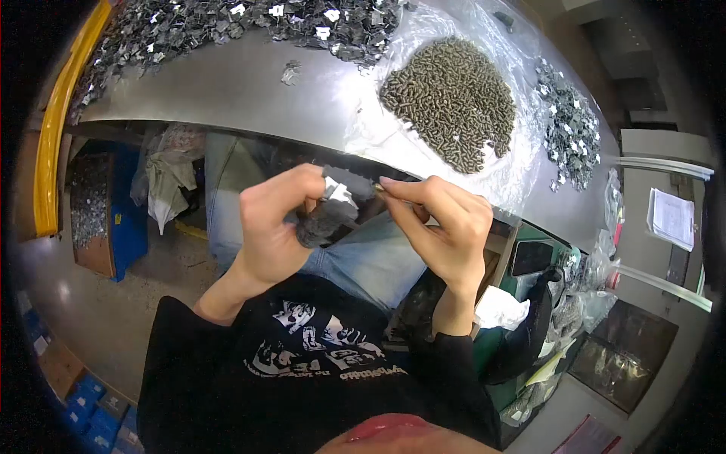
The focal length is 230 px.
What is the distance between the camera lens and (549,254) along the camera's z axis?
1.383 feet

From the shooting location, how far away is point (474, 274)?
222 mm

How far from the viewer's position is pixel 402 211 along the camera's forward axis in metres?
0.206

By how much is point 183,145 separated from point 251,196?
55.6 cm

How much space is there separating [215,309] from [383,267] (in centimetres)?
36.6

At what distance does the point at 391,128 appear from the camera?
0.285 m

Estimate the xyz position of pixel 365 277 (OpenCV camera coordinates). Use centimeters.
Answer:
(-0.1, 9.9, 50.9)

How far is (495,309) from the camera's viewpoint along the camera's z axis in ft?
1.311

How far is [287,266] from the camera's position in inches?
7.52

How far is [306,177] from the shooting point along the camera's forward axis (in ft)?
0.501

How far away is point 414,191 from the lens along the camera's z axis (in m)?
0.180

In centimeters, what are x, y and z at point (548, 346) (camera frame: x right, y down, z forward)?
(54.3, 33.9, 46.5)

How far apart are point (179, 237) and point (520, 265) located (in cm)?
137.6

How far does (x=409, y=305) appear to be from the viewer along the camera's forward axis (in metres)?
0.521

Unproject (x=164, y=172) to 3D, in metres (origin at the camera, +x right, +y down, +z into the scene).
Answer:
(-0.550, -0.163, 0.437)
